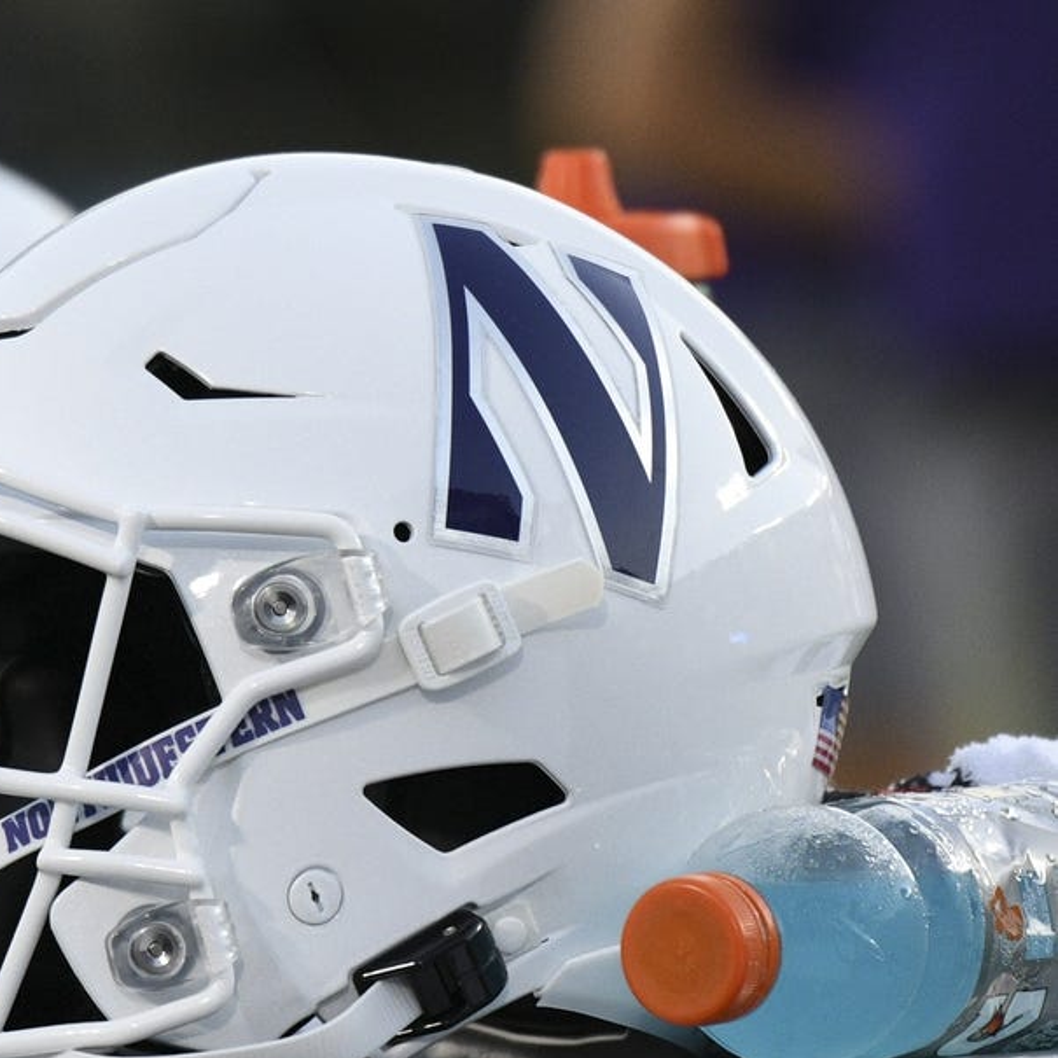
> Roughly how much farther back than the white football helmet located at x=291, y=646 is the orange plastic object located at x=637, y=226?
21.1 centimeters
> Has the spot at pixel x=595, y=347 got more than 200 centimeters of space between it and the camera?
Nope
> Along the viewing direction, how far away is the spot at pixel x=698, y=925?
92.4 centimeters
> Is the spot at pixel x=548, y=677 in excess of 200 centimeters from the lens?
Nope
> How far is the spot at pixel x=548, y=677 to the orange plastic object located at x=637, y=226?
24.4 centimeters
